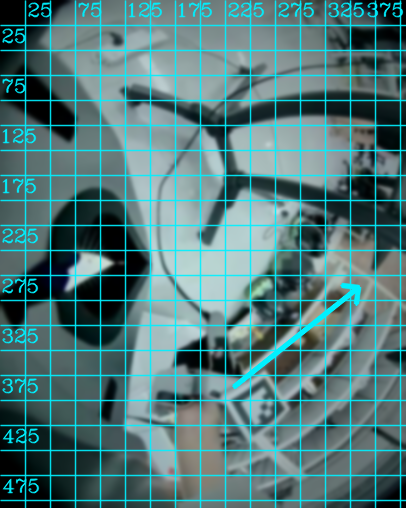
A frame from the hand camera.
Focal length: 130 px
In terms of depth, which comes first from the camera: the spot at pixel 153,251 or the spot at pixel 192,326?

That would be the spot at pixel 153,251.

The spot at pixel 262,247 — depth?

It's about 99.3cm away.

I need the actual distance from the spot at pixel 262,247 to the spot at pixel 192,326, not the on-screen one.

Around 88.4cm.

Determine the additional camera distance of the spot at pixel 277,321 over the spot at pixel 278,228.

It's 58.2cm deeper.

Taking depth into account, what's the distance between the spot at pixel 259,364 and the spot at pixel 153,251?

approx 134.6cm

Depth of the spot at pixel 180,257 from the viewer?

I'd say 64.7cm.

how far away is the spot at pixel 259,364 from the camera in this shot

Around 93.7cm.

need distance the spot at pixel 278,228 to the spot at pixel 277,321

Best guess: 139.2cm.

